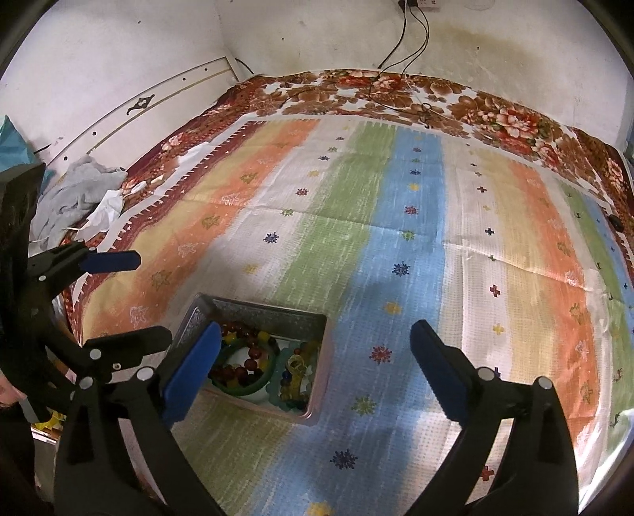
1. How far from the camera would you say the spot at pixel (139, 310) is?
It's roughly 28.7 centimetres from the lens.
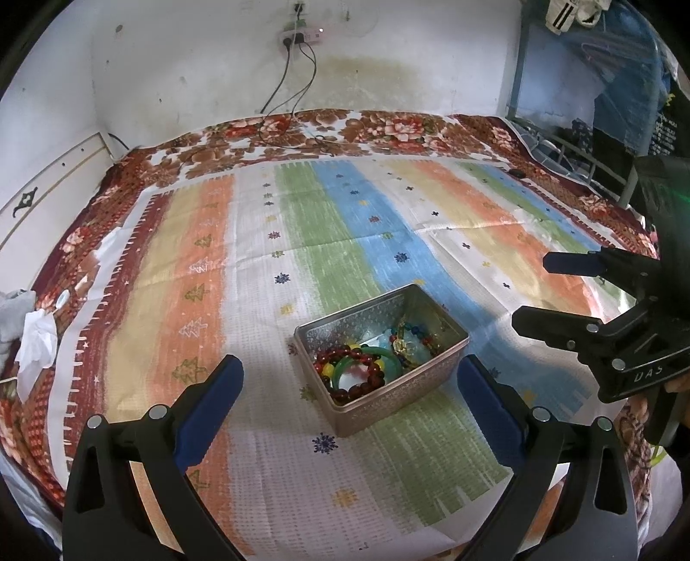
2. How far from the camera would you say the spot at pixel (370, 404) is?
It's roughly 19.3 centimetres from the lens.
